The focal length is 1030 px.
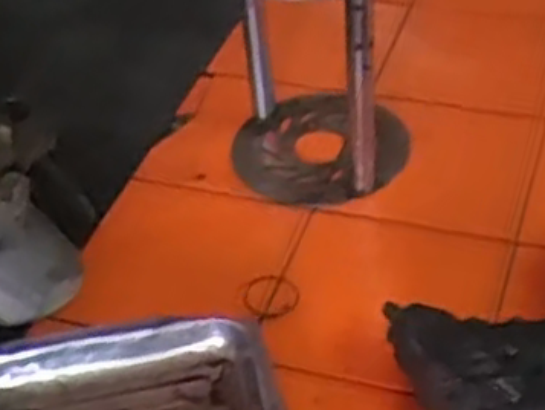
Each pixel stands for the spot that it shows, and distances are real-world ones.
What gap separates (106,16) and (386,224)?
524mm

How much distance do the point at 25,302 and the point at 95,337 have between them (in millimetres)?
68

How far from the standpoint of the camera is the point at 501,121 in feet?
3.657

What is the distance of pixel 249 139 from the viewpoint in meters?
1.134

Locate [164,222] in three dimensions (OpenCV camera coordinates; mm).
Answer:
(-115, 19, 1107)

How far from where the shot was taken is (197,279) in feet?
3.745

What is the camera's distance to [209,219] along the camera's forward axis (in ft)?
3.599

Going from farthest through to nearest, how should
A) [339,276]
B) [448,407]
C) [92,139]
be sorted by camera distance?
1. [92,139]
2. [339,276]
3. [448,407]

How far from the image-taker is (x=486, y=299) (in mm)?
1000

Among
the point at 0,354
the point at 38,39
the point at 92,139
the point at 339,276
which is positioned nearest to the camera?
the point at 0,354

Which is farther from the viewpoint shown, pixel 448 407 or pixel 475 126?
pixel 475 126

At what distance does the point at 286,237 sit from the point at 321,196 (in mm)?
61

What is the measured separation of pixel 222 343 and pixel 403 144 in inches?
17.00

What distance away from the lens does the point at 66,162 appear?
1126 millimetres

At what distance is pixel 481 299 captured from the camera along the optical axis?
1.001m

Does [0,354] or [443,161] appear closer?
[0,354]

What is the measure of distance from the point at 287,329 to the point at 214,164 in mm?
255

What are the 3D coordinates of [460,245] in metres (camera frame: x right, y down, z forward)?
(0.175, 0.038, 0.953)

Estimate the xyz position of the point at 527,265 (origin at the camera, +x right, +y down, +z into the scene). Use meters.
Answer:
(0.242, 0.057, 0.965)

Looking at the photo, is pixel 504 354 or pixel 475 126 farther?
pixel 475 126

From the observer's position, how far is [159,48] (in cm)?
129.1

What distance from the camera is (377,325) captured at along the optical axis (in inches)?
35.53

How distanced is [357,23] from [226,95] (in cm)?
31.7
